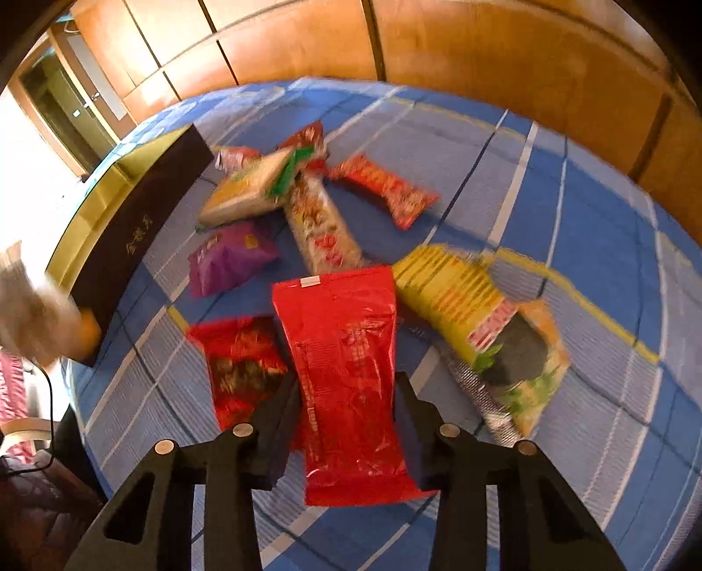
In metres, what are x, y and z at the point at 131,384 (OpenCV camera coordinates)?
(-0.166, 0.061, 0.156)

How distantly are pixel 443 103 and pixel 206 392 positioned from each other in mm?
363

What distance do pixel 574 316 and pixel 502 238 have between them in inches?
2.81

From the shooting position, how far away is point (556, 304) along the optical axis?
129 millimetres

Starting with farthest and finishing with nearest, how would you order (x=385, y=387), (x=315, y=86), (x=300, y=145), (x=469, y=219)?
(x=315, y=86) > (x=300, y=145) > (x=469, y=219) > (x=385, y=387)

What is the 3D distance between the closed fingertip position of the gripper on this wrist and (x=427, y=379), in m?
0.041

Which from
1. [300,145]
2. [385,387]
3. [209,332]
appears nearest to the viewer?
[385,387]

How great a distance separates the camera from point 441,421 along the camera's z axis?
8.2 cm

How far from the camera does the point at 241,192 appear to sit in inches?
6.46

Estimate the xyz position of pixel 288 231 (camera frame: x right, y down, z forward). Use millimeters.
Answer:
(-41, -54, 186)

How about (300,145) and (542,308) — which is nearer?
(542,308)

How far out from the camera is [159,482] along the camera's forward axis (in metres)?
0.047

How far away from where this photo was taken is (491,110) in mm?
220

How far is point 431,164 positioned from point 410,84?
229 mm

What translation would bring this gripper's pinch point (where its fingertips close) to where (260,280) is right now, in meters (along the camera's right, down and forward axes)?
(-0.057, -0.054, 0.044)

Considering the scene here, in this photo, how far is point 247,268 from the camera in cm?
15.7

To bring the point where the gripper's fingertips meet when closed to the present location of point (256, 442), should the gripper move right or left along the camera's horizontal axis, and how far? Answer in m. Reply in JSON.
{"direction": "left", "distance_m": 0.028}

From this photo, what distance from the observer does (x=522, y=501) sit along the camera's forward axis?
1.73 inches

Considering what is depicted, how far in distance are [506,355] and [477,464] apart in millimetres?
58

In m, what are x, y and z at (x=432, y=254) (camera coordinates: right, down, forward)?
(0.044, -0.026, 0.129)

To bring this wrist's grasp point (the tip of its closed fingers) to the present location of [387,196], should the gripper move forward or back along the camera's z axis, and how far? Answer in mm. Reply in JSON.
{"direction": "forward", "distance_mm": 37}

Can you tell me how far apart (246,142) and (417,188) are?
0.711ft

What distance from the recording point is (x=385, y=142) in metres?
0.211

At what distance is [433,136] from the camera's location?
20.6 cm

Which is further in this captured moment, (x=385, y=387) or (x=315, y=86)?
(x=315, y=86)

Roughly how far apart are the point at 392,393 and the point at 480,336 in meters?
0.045
